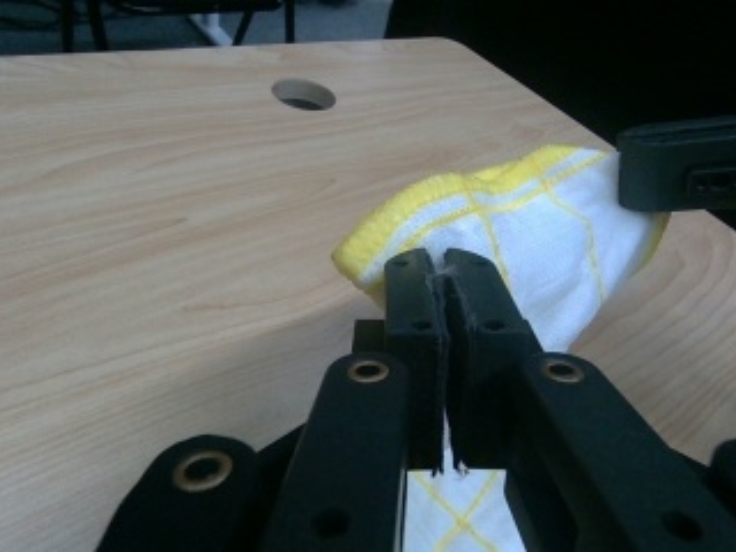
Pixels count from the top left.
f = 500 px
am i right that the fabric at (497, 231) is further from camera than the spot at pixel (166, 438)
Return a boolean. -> False
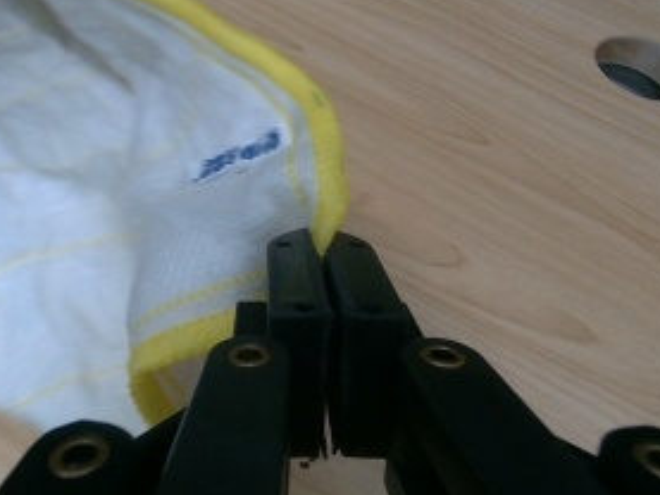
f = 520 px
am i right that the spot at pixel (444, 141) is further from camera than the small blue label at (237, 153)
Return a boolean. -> True
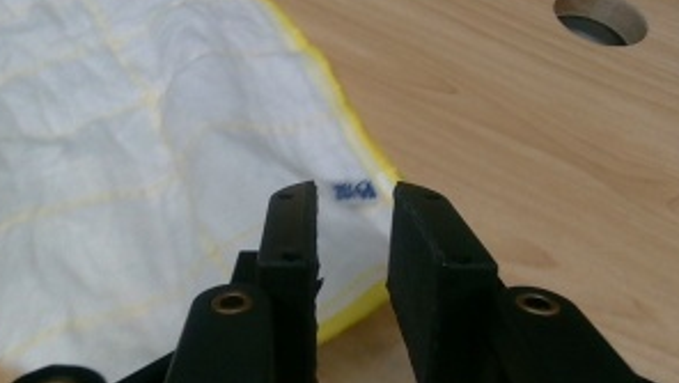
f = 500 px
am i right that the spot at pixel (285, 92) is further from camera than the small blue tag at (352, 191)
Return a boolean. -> True
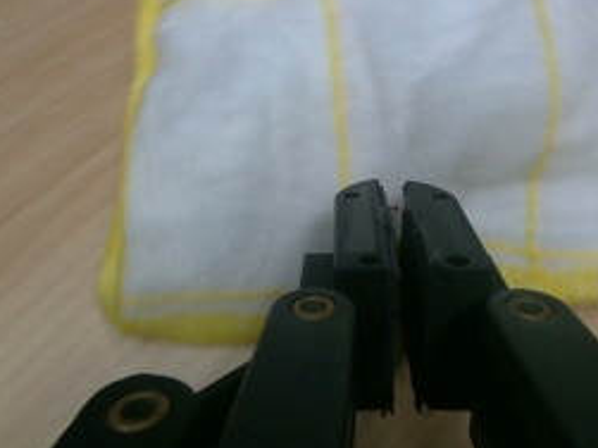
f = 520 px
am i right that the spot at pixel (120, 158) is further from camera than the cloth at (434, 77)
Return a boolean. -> True
